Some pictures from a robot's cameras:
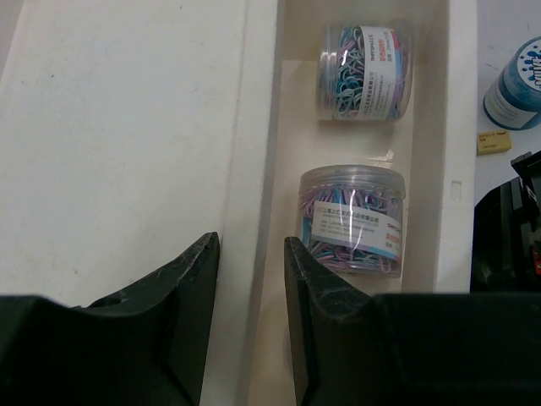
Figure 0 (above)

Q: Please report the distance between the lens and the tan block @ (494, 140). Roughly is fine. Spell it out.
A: fourteen inches
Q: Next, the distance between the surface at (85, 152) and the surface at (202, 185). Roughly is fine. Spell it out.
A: three inches
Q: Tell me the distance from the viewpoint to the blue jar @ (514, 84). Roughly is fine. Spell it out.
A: twelve inches
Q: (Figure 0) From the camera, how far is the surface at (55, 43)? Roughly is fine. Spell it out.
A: eight inches
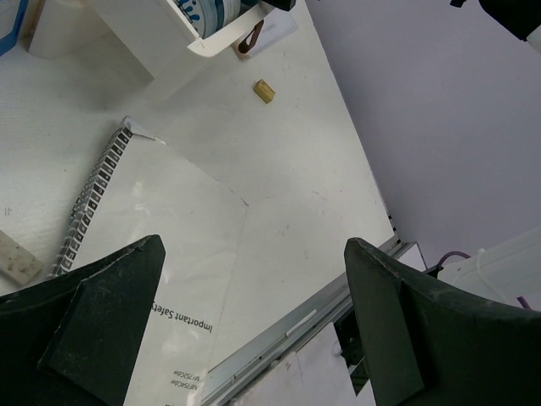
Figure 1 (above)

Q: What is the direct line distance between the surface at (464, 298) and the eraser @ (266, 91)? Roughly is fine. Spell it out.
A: nineteen inches
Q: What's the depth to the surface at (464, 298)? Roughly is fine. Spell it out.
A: three inches
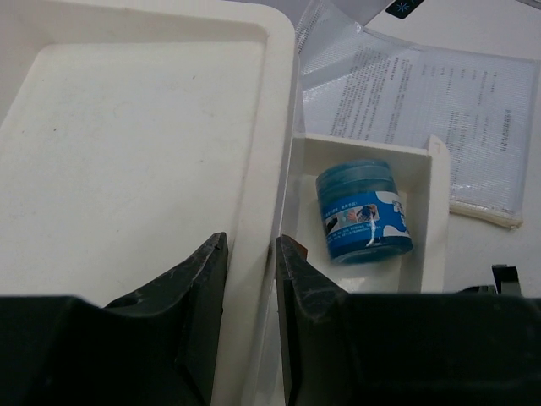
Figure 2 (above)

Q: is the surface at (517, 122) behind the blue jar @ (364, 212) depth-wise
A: yes
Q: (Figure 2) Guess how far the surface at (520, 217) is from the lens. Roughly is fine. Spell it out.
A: fourteen inches
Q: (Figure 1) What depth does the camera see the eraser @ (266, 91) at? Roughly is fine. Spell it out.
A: twenty-one inches
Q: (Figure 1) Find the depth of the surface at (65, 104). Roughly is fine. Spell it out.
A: twelve inches
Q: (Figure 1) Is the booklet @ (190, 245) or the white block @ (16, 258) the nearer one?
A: the white block
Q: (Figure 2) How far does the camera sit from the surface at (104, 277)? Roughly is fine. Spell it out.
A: six inches
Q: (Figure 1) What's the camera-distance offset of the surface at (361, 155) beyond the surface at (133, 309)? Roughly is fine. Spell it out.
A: twenty-four inches
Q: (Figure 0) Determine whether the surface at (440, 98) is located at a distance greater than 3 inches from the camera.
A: yes
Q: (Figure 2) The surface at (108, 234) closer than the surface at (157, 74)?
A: yes
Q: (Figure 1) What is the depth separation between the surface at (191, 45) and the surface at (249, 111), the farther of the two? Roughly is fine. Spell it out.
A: ten inches
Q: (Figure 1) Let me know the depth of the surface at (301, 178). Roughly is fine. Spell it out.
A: twenty-two inches
